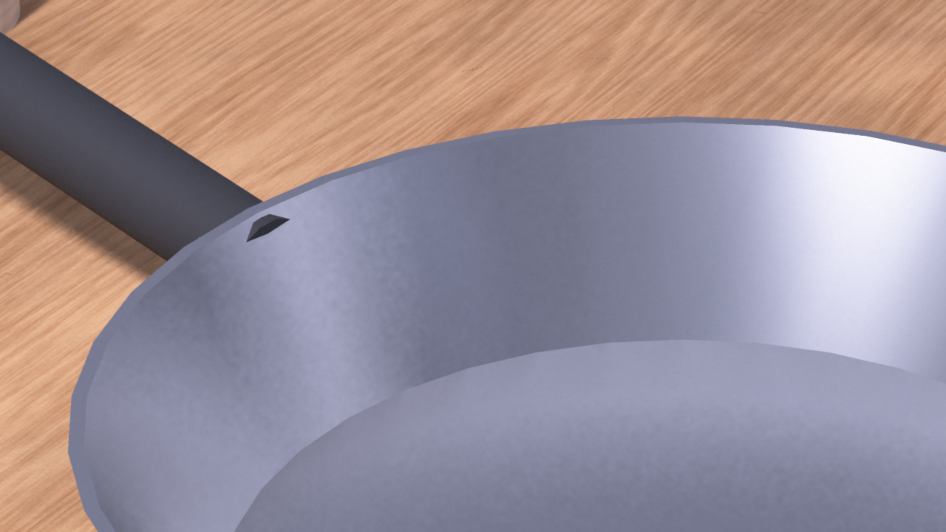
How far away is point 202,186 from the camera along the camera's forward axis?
0.80 metres

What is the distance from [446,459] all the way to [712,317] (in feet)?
0.25

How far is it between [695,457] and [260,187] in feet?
0.54

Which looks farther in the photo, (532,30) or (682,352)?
(532,30)

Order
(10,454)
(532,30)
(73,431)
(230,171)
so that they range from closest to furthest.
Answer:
1. (73,431)
2. (10,454)
3. (230,171)
4. (532,30)

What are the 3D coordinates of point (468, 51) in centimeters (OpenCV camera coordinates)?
(-0.1, -5.5, 96.7)

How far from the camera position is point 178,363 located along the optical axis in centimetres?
76.8

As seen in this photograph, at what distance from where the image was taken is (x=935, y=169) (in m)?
0.82

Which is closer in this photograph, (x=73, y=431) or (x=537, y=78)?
(x=73, y=431)

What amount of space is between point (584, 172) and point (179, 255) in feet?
0.33

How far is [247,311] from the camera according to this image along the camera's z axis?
78.8 cm

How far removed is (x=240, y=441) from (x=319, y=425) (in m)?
0.03

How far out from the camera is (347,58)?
3.165ft

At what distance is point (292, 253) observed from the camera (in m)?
0.80

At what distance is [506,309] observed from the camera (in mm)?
823

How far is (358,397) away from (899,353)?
4.61 inches

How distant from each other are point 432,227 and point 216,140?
0.12 m

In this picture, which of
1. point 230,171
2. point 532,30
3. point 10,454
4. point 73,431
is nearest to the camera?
point 73,431

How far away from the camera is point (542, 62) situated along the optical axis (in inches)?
37.83

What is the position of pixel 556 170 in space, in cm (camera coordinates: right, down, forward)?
(1.8, -2.1, 82.7)

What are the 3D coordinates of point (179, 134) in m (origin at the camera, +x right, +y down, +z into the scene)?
(-0.072, -0.032, 0.929)

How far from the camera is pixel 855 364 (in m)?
0.82

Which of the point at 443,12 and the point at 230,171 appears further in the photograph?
the point at 443,12
